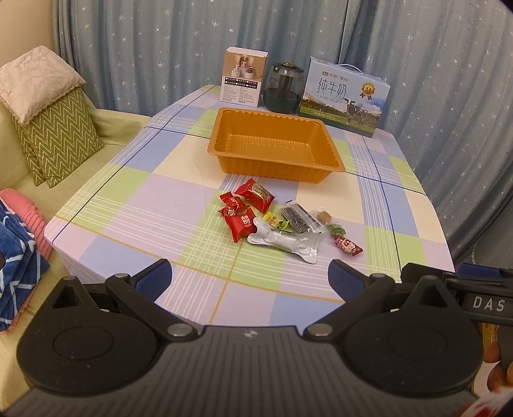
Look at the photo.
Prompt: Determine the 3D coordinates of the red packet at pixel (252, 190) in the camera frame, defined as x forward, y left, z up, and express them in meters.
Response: (0.412, -0.003, 0.021)

